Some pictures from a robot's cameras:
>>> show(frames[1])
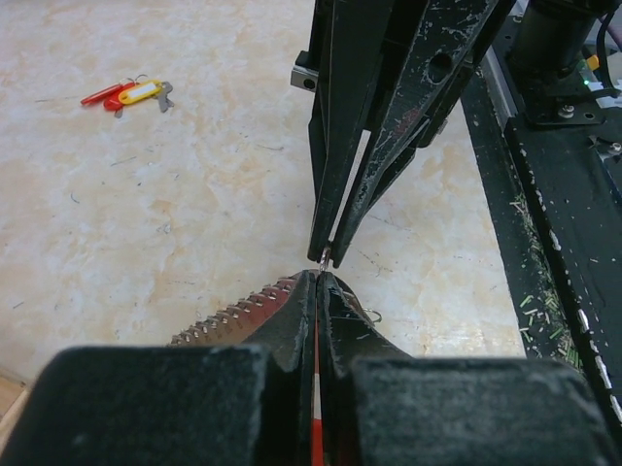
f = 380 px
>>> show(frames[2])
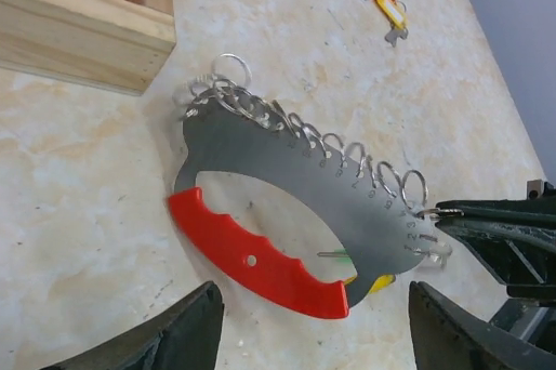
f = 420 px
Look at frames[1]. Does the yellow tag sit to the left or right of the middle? left
